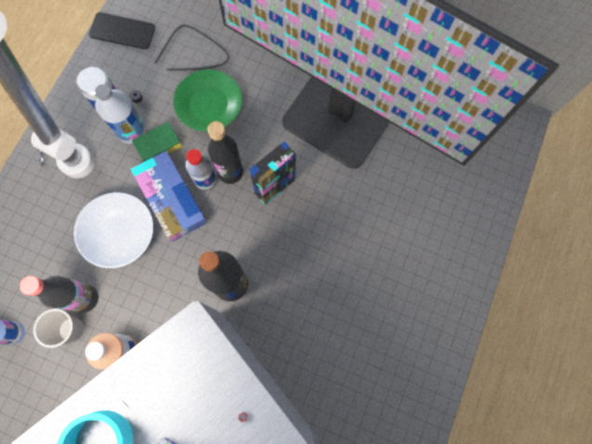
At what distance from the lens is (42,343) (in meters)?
0.97

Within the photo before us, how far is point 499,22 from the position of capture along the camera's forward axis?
1011 mm

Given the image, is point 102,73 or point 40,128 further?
point 102,73

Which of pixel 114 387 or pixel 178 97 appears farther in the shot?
pixel 178 97

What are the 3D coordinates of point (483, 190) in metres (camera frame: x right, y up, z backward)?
(0.438, 0.075, -1.144)

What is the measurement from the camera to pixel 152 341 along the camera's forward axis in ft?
2.56

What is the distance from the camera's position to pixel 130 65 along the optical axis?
1.21 meters

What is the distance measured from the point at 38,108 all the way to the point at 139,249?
0.34 meters

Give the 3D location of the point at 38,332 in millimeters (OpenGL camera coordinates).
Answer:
(-501, -215, -982)

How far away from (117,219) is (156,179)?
128 mm

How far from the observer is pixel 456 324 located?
1.07 metres

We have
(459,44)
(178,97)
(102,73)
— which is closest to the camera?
(459,44)

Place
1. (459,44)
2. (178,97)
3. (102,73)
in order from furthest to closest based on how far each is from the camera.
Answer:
(178,97)
(102,73)
(459,44)

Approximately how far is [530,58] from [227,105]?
0.71m

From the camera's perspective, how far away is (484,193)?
1.14 meters

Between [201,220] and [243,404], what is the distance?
444mm

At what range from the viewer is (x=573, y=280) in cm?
187.7

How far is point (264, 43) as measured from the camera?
1.05 m

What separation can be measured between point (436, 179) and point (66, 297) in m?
0.82

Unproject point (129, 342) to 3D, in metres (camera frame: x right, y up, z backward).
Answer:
(-0.334, -0.242, -1.005)

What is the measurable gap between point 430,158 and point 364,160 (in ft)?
0.52

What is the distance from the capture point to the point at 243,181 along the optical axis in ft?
3.75
